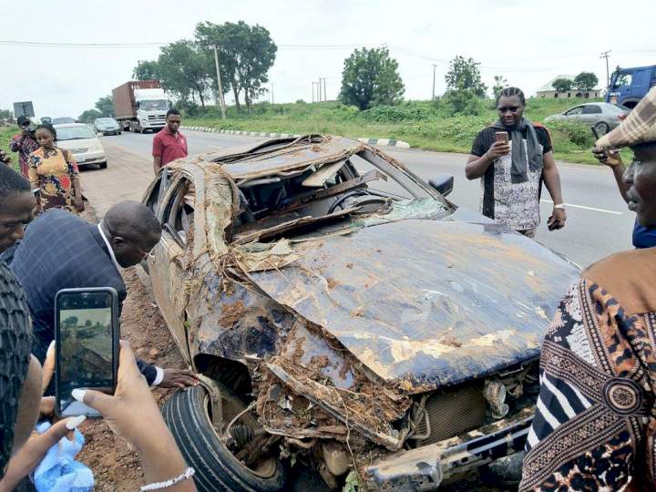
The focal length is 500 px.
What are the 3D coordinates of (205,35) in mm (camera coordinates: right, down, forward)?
(-12735, -21824, 52312)

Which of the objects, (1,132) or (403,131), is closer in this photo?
(403,131)

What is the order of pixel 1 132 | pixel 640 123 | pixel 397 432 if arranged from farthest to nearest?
pixel 1 132 → pixel 397 432 → pixel 640 123

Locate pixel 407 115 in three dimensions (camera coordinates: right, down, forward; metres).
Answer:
(4.47, -7.33, 28.23)

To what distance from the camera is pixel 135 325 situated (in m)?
4.57

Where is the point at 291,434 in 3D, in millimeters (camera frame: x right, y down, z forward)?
(-145, 738, 1976)

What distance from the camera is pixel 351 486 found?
6.19 ft

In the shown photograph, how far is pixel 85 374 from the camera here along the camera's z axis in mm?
1156

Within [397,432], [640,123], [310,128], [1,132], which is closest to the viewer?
[640,123]

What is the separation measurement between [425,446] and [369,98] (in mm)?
37734

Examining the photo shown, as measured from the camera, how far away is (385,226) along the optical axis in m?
3.21

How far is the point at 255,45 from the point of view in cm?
5288

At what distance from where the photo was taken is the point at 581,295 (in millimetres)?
923

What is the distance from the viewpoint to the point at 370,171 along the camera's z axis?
12.3 feet

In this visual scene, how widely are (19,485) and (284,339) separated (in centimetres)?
109

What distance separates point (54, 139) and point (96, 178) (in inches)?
300

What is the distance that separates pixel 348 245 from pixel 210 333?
0.92 metres

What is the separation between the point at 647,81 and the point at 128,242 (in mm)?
24801

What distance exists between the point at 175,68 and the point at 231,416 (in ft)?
184

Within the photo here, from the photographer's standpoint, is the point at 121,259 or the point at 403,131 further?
the point at 403,131

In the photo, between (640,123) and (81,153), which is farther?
(81,153)

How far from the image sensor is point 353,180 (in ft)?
12.6

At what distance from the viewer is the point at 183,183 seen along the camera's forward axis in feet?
11.9
